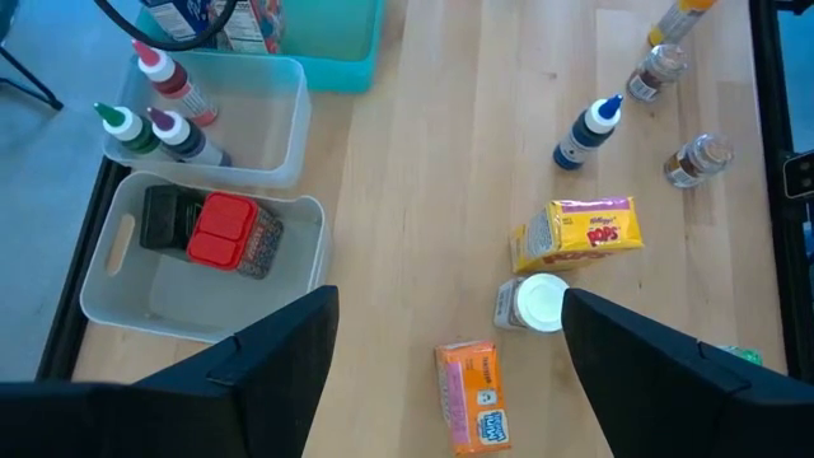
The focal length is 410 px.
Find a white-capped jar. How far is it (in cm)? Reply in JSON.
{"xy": [529, 297], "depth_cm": 31.9}
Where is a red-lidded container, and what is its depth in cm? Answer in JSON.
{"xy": [238, 230], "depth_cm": 35.6}
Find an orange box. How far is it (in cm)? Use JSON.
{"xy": [467, 364], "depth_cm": 29.1}
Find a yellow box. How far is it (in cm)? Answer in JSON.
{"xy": [580, 230], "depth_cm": 31.2}
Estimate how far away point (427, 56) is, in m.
0.49
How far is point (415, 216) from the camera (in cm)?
44.7
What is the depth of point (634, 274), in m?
0.43
